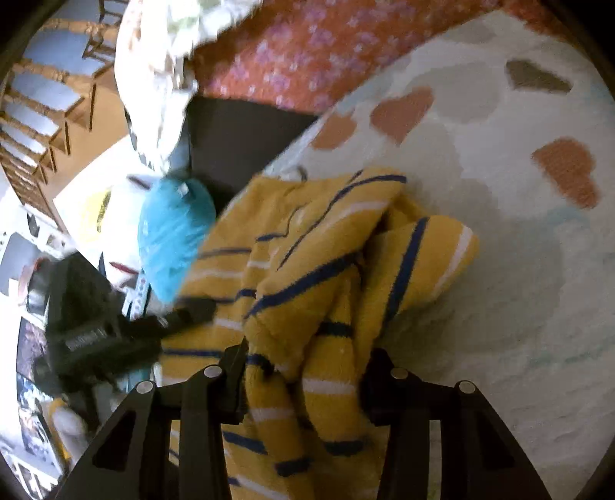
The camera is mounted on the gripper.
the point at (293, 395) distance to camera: 8.2 cm
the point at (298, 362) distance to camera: 8.2 cm
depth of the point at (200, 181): 57.5 cm
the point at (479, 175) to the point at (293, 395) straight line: 18.0 cm
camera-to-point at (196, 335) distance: 15.4 cm
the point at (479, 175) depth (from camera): 12.6 cm
